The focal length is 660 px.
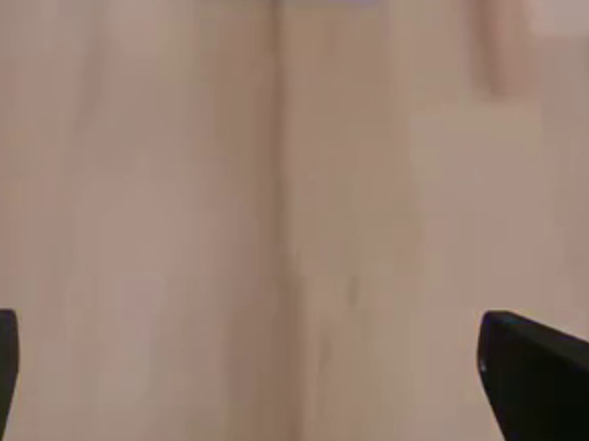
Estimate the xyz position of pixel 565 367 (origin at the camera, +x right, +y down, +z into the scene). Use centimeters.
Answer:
(3.5, 1.9, 9.2)

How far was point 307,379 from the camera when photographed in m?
0.210

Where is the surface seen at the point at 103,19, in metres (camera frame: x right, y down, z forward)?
(-0.074, -0.078, 0.245)

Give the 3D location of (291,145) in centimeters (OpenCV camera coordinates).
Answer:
(-0.2, -2.7, 23.6)

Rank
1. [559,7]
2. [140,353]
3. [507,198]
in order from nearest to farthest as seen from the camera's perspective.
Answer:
[140,353] → [507,198] → [559,7]

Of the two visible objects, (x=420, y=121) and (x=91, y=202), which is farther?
(x=420, y=121)

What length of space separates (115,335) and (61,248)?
36 millimetres

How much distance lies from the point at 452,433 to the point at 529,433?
0.118 m

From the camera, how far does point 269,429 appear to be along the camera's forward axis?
20.3 cm

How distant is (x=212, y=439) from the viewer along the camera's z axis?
0.656ft

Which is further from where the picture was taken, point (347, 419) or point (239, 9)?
point (239, 9)

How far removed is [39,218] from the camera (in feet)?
0.708

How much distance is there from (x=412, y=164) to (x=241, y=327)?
0.277 ft

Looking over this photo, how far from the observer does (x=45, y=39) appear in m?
0.239

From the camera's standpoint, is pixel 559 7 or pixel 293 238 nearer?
pixel 293 238

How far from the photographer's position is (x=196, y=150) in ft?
0.759

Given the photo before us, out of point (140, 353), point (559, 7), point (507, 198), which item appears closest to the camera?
point (140, 353)

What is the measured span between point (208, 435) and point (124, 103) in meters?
0.120

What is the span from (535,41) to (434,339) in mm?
123

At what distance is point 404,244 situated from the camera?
0.751 feet

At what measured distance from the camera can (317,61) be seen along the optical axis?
0.816 ft

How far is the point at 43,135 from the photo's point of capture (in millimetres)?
226

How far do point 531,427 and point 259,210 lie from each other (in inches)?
5.52
